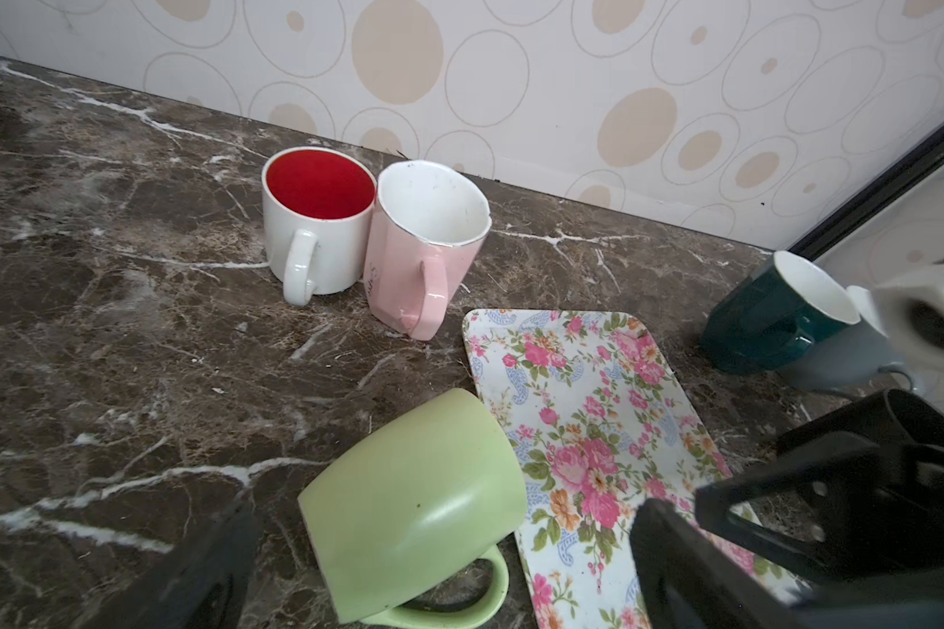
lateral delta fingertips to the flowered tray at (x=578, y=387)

Right 12.3cm.

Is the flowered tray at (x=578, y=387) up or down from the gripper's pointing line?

Down.

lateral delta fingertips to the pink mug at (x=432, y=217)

Left 0.7cm.

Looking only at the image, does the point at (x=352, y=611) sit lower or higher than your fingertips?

Lower.

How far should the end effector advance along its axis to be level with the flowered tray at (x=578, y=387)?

21.6cm.

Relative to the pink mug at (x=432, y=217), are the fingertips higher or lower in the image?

Lower.

